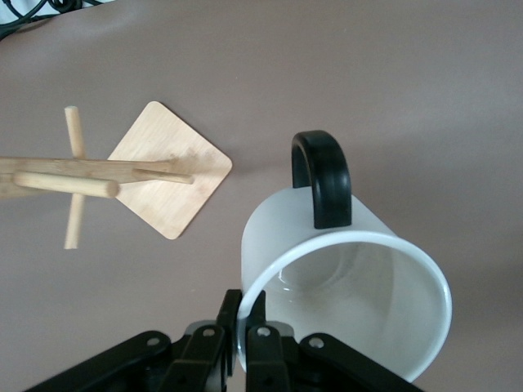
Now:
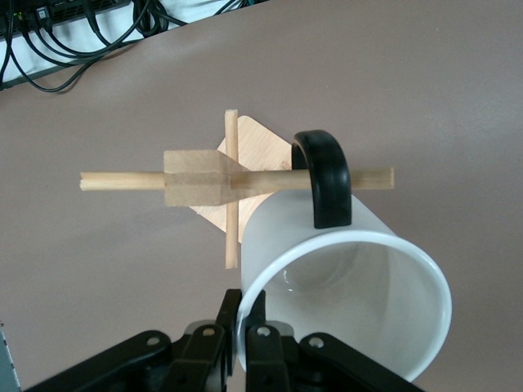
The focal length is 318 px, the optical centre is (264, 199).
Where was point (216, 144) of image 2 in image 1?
[127, 128]
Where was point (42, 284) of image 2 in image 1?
out of view
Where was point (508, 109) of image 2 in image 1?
[405, 114]
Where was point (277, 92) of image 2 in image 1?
[188, 80]
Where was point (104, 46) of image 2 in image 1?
[16, 18]
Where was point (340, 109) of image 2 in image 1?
[247, 101]
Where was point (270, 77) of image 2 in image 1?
[182, 65]
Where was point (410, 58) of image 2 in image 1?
[318, 56]
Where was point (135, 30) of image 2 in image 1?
[47, 5]
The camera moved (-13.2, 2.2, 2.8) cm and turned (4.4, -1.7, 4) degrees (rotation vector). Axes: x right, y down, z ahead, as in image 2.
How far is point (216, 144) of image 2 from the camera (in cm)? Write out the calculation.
In image 1: (127, 128)
Lens distortion: small
With the camera's turn undone = (127, 128) rotated by (-4.4, 1.7, -4) degrees = (136, 163)
Disparity in x = 136 - 216 = -80 px
Pixels from centre = 136 - 264 = -128 px
Depth = (focal length * move right - pixels from centre * move ahead) / disparity = (318 * (-13.2) - (-128) * 2.8) / (-80) = (-4197.6 - (-358.4)) / (-80) = -3839.2 / (-80) = 48.0 cm
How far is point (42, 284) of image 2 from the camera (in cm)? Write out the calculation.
In image 1: out of view, so can't triangulate
Depth by eye ≈ 50.4 cm
